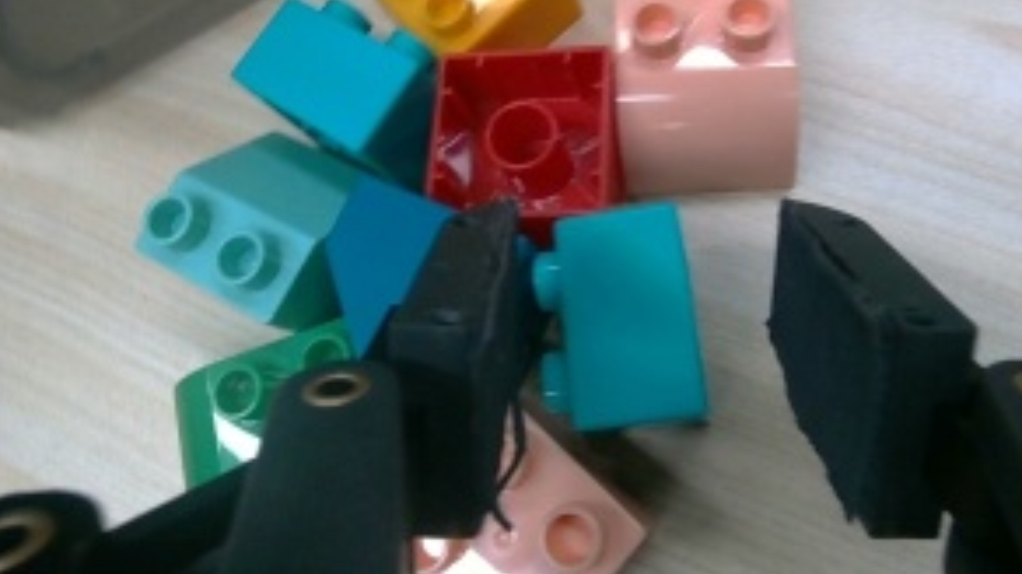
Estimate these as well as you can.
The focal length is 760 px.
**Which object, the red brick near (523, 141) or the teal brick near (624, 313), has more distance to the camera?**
red brick

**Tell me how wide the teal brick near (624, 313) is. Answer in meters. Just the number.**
0.020

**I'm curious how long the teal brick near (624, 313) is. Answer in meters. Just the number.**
0.031

